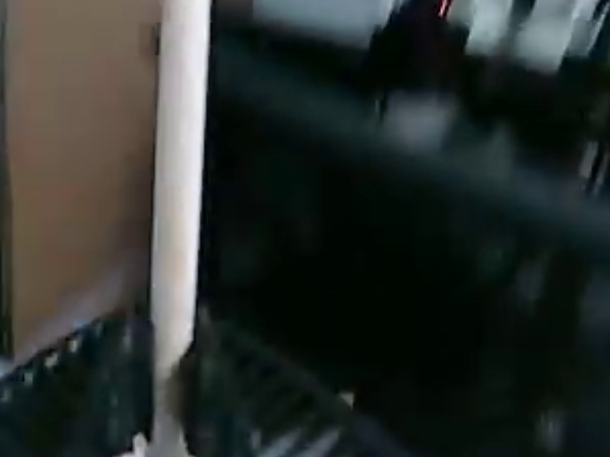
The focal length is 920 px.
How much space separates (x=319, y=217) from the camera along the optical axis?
585mm

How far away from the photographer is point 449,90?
56.04 inches

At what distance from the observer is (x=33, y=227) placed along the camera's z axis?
133.3 cm

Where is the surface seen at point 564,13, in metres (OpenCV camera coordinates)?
(0.419, -0.351, 1.539)

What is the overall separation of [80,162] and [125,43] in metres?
0.199

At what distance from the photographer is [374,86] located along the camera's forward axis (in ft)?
4.478

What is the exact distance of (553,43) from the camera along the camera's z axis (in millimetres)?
1338

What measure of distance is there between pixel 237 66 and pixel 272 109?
41 mm

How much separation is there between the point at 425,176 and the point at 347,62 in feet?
3.455

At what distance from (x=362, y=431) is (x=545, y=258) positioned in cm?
45.0

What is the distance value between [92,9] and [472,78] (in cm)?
56.7

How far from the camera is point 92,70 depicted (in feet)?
4.411

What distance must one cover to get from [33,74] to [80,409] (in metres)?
1.184

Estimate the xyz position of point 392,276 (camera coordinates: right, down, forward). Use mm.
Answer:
(55, 30, 598)

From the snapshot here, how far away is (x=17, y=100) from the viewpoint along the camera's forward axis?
1.201 meters

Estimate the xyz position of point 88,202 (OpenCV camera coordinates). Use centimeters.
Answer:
(-34.8, -4.0, 145.5)

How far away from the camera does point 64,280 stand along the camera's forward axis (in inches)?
57.38

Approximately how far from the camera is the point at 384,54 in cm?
131.6
